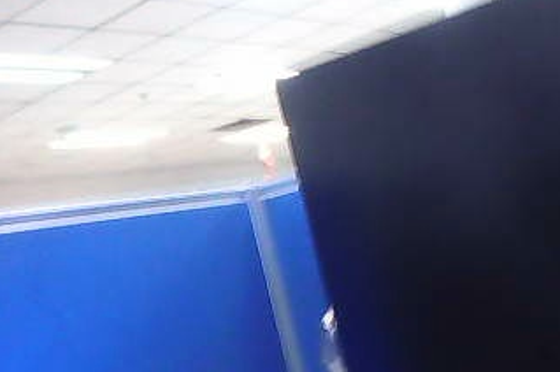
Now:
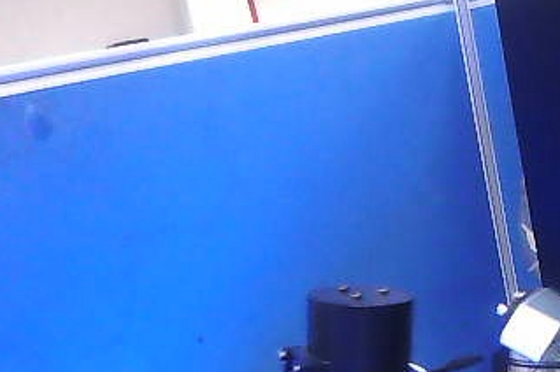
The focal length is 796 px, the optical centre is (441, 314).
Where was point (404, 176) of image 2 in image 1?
[210, 336]
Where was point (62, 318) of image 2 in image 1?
out of view
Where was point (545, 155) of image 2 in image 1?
[343, 288]
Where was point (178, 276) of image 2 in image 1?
out of view
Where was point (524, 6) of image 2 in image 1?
[319, 179]
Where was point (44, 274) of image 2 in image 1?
out of view
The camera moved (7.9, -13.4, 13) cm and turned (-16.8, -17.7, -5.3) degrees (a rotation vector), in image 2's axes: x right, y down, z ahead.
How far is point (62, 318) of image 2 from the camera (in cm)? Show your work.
In image 1: out of view, so can't triangulate
Depth ≈ 68.3 cm
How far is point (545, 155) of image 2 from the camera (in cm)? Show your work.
In image 1: (343, 288)
Lens distortion: small
With the camera's turn undone = (343, 288) rotated by (16.8, 17.7, 5.3) degrees = (609, 44)
Disparity in y = 44 - 155 = -111 px
Pixels from centre = 44 - 314 = -270 px
Depth = (focal length × move down - pixels from centre × move ahead) / disparity = (796 × (-13.4) - (-270) × 13) / (-111) = (-10666.4 - (-3510)) / (-111) = -7156.4 / (-111) = 64.5 cm
